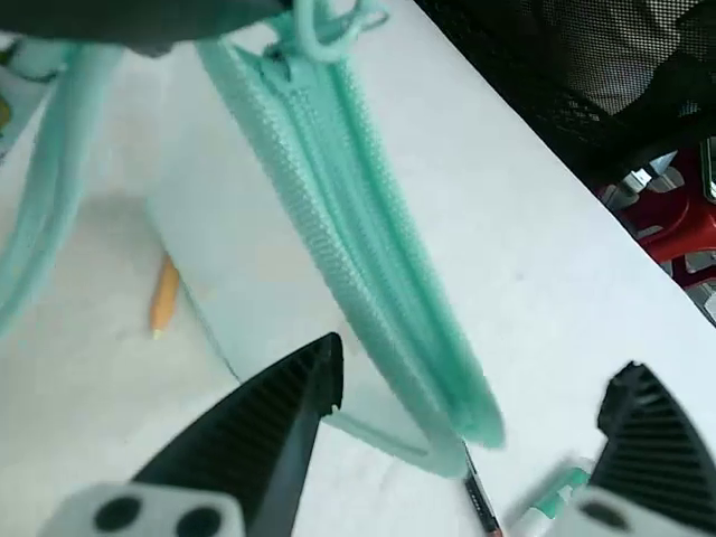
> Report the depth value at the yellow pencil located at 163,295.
~29.0 cm
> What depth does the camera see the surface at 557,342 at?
~39.5 cm
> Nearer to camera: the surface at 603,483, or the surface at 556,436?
the surface at 603,483
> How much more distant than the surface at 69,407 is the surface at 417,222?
~11.3 cm
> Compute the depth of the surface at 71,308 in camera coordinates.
~27.0 cm
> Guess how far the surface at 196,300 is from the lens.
~29.5 cm
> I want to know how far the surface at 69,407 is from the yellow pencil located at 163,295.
~7.3 cm
